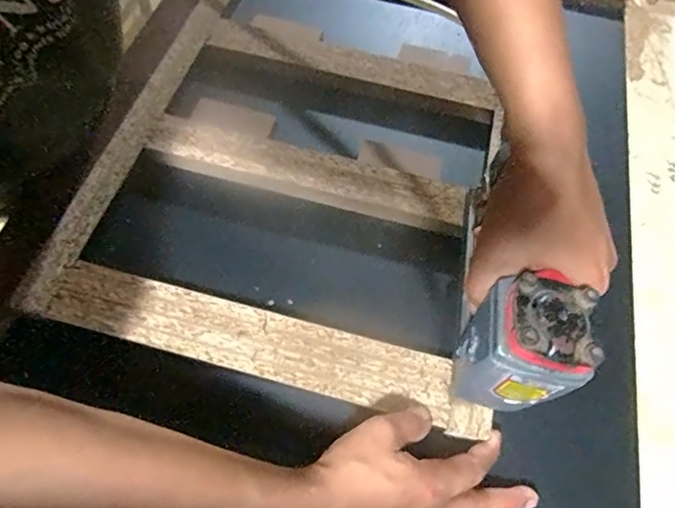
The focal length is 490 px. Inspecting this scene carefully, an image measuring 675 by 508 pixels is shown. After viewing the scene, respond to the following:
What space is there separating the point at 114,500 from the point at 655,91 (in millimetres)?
671

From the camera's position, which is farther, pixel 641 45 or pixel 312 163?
pixel 641 45

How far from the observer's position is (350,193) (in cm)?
44.4

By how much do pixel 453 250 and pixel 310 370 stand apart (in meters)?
0.165

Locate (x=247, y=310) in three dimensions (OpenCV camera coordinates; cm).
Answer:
(-7.0, 4.4, 38.6)

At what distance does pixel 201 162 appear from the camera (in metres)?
0.455

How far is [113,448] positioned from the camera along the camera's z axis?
25.3cm

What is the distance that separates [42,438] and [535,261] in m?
0.265

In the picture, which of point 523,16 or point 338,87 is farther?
point 338,87

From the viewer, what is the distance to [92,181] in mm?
438

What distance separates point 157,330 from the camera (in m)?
0.376

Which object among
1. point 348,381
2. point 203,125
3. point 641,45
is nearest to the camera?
point 348,381

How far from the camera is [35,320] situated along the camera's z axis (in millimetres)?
415

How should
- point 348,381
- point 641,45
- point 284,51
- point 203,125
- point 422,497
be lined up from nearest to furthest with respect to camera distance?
point 422,497
point 348,381
point 203,125
point 284,51
point 641,45

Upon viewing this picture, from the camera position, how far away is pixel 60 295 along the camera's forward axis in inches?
15.25

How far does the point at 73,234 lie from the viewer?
412 millimetres

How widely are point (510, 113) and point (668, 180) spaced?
36.1 cm

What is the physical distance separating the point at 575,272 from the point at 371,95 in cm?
32.7

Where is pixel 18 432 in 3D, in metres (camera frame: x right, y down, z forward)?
(-0.156, 0.087, 0.242)

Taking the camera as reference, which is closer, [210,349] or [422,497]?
[422,497]

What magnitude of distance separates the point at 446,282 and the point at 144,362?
27.9cm

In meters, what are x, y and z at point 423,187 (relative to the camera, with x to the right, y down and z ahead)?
(0.079, -0.061, 0.452)

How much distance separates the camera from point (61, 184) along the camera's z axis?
46.1cm
